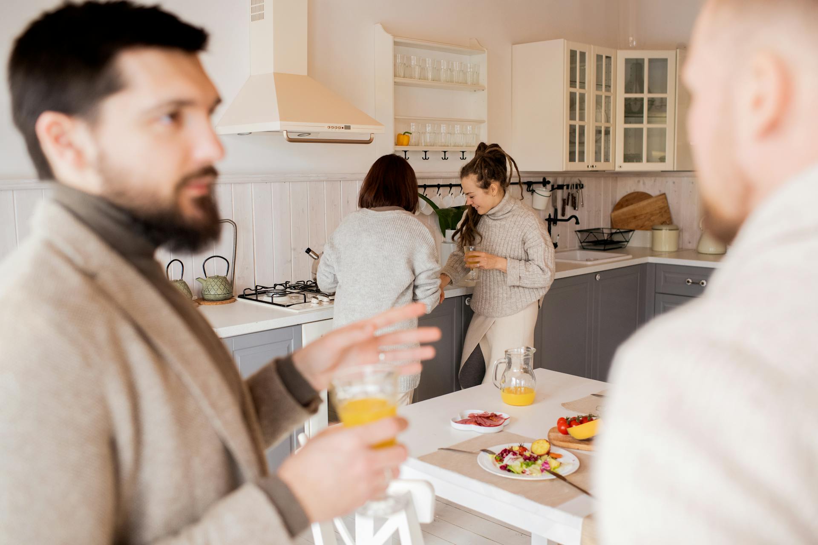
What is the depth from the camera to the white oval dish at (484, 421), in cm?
195.0
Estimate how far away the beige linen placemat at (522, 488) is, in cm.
164.2
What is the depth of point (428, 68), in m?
4.035
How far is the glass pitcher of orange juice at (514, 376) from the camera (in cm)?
217.8
